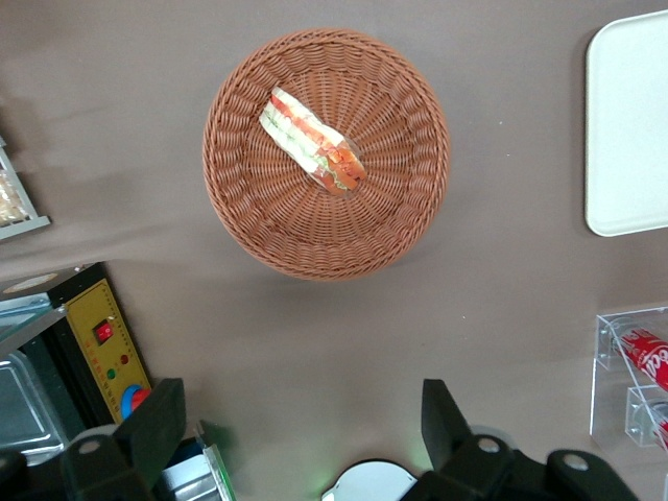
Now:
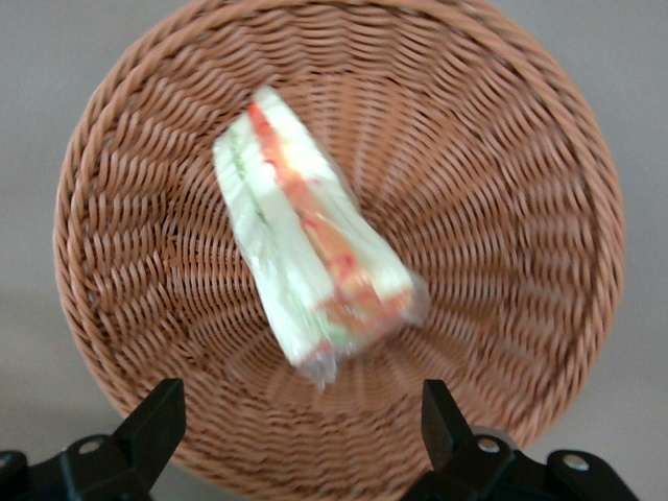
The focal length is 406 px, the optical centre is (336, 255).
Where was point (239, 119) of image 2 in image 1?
[267, 104]
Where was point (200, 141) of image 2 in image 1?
[252, 119]
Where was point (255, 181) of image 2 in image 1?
[283, 126]
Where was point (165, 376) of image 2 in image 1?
[262, 235]
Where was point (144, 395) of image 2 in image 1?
[256, 241]
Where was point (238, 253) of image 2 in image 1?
[280, 169]
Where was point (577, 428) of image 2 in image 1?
[473, 222]
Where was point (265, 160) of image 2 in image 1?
[285, 116]
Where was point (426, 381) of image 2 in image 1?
on the gripper
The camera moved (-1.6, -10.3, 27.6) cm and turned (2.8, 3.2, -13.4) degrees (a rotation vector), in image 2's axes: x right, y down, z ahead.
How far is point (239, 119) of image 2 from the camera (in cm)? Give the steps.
Match in image 1: (267, 104)
Lens distortion: small
With the camera's turn undone = (267, 104) rotated by (-2.8, -3.2, 13.4) degrees = (280, 111)
Disparity in x = 280 - 239 = 41 px
Pixels from centre = 280 - 336 = -56 px
Depth = (focal length · move right - pixels from centre · move ahead) / disparity = (406 · (-1.6) - (-56) · 27.6) / 41 = (-649.6 - (-1545.6)) / 41 = 896 / 41 = 21.9 cm
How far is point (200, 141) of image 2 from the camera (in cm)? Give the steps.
Match in image 1: (252, 119)
Lens distortion: small
With the camera's turn undone = (252, 119) rotated by (-2.8, -3.2, 13.4) degrees = (261, 121)
Disparity in x = 261 - 200 = 61 px
Pixels from centre = 261 - 336 = -75 px
Depth = (focal length · move right - pixels from centre · move ahead) / disparity = (406 · (-1.6) - (-75) · 27.6) / 61 = (-649.6 - (-2070)) / 61 = 1420.4 / 61 = 23.3 cm
